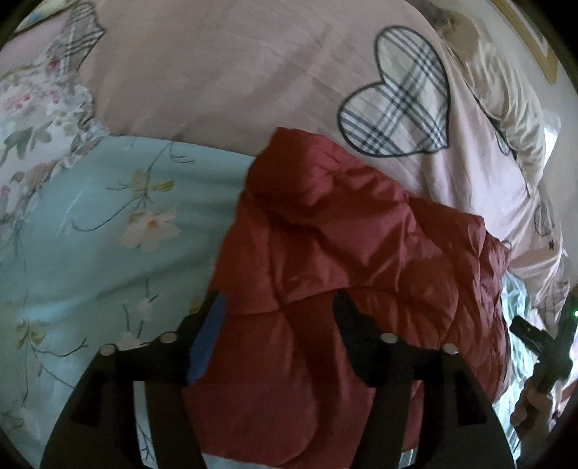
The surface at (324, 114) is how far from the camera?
roughly 24.9 centimeters
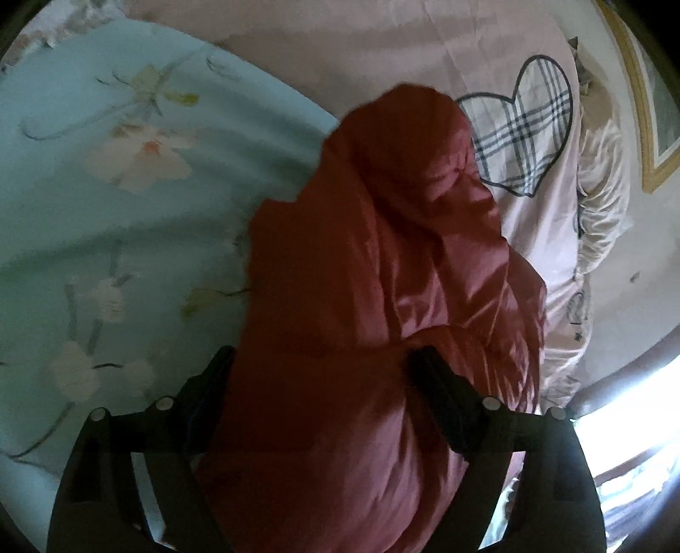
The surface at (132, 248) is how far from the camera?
roughly 11.4 centimeters
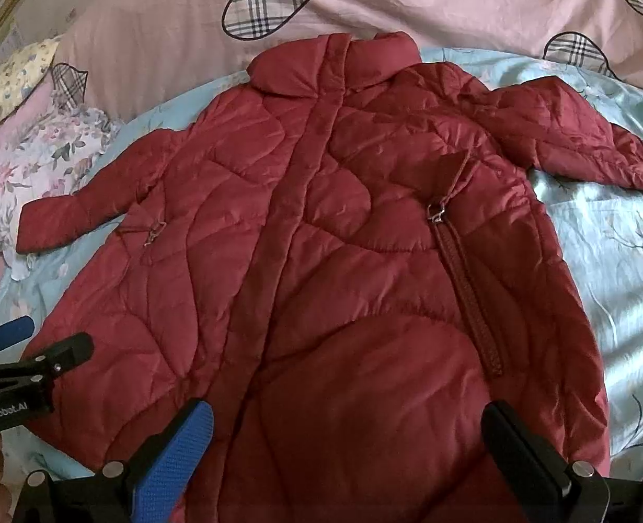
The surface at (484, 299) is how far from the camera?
roughly 18.3 centimeters
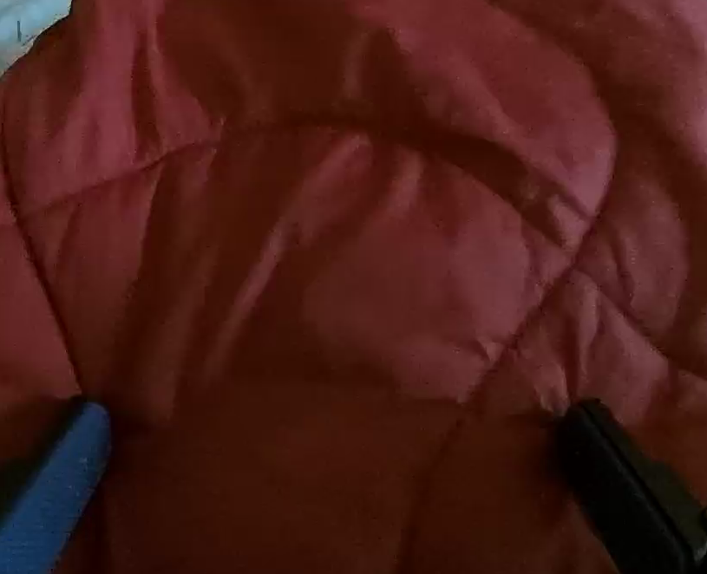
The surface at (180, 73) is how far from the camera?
roughly 12.7 centimeters
